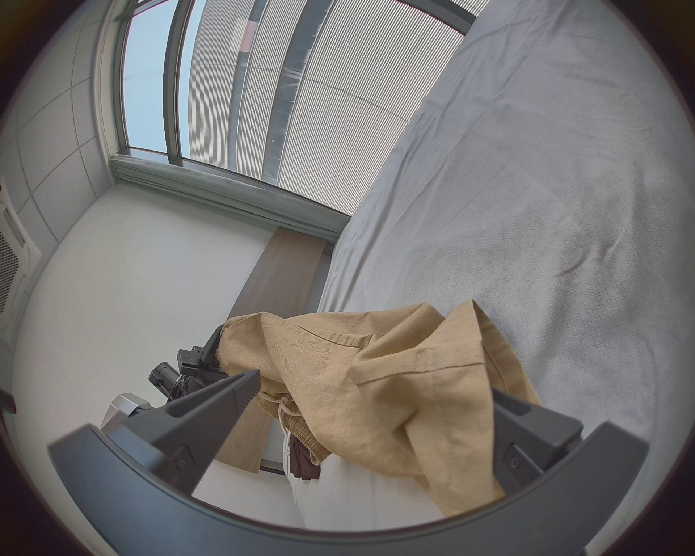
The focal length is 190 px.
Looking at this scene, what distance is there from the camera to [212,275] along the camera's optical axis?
1.063m

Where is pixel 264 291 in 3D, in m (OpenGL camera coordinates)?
(-0.501, -0.084, -1.085)

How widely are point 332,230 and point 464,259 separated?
1226 millimetres

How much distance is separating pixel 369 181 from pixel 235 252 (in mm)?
1043

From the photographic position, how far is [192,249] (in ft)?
3.585

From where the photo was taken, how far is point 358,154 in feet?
3.353

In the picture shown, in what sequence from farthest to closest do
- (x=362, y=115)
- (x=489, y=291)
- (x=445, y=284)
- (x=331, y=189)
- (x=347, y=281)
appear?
(x=331, y=189), (x=362, y=115), (x=347, y=281), (x=445, y=284), (x=489, y=291)

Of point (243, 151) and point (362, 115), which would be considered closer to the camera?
point (362, 115)

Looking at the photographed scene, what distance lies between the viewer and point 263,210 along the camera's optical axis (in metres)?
1.257

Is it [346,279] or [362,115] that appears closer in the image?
[346,279]

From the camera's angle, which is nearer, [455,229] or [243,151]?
[455,229]

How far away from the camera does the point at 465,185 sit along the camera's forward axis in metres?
0.229

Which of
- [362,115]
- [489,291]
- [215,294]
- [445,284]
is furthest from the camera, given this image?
[215,294]

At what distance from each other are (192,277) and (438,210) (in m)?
1.358

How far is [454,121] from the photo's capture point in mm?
295

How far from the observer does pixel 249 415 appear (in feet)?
2.326

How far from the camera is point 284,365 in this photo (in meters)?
0.187

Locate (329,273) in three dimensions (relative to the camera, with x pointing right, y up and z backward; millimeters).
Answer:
(-116, 30, -1224)

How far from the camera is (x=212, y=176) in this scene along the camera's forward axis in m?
1.084

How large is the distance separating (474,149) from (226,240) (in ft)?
4.914

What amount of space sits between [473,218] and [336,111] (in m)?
1.087

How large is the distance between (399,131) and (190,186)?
152.2cm

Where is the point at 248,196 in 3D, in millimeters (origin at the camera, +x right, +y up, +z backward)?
(-688, 572, -1158)
